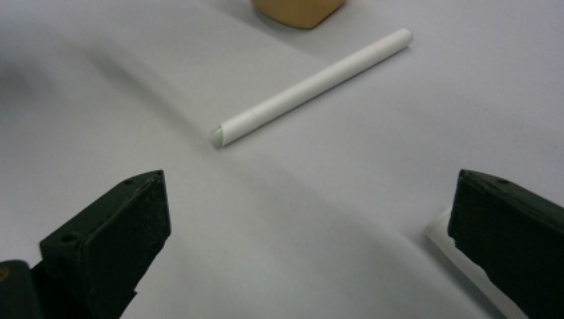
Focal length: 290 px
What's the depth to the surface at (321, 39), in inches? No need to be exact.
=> 8 inches
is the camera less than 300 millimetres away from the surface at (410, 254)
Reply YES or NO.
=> YES
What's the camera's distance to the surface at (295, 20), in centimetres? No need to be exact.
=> 21 centimetres
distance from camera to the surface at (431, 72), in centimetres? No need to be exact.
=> 18 centimetres
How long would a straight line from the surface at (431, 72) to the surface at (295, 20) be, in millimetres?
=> 101 millimetres
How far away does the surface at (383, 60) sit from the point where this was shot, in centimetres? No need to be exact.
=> 19 centimetres
